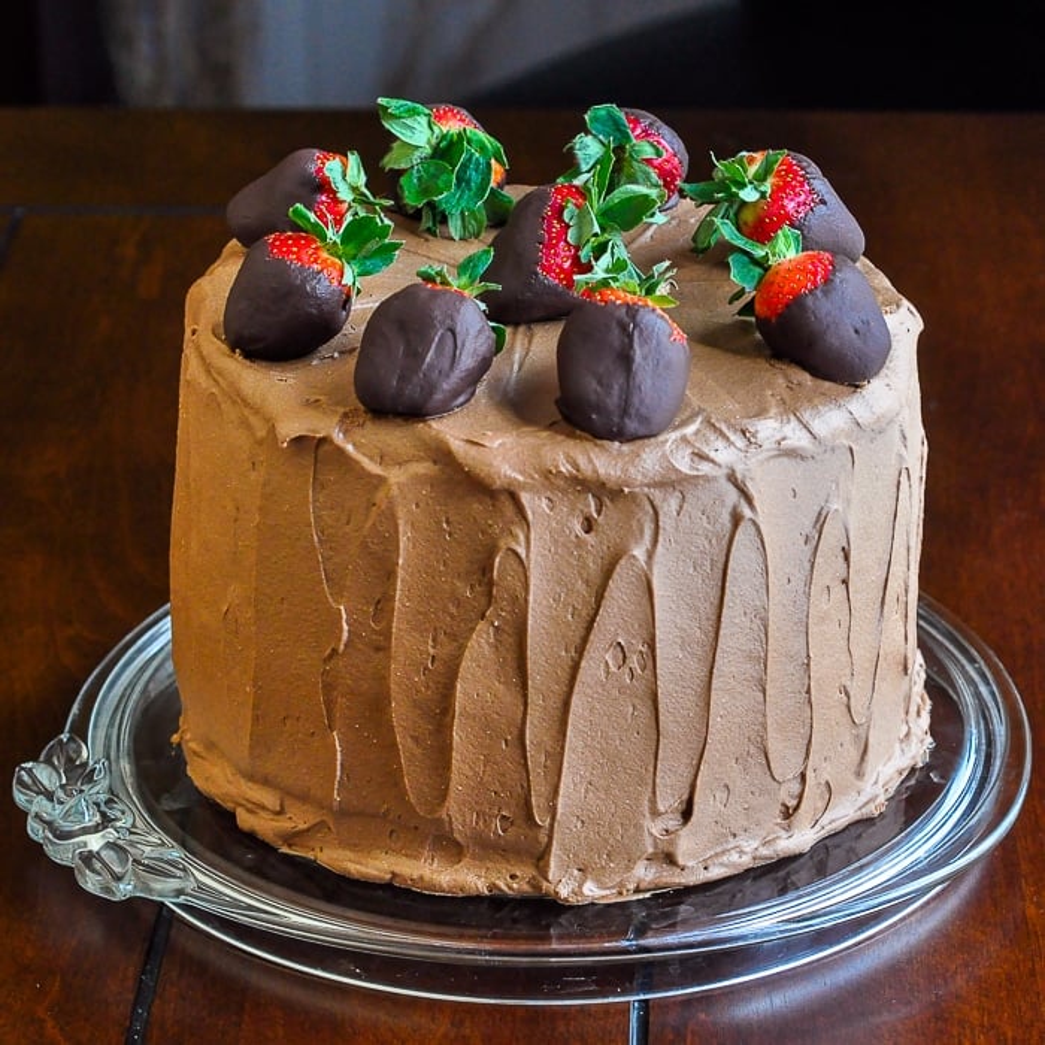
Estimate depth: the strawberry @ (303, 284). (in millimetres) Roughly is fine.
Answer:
842 millimetres.
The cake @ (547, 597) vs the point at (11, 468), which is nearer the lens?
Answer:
The cake @ (547, 597).
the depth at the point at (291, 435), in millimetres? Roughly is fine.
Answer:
826 millimetres.
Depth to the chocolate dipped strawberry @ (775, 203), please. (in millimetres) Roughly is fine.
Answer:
890 millimetres.
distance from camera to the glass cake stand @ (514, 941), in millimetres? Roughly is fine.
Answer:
837 millimetres.
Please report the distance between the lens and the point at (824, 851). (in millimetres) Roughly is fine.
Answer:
883 millimetres.
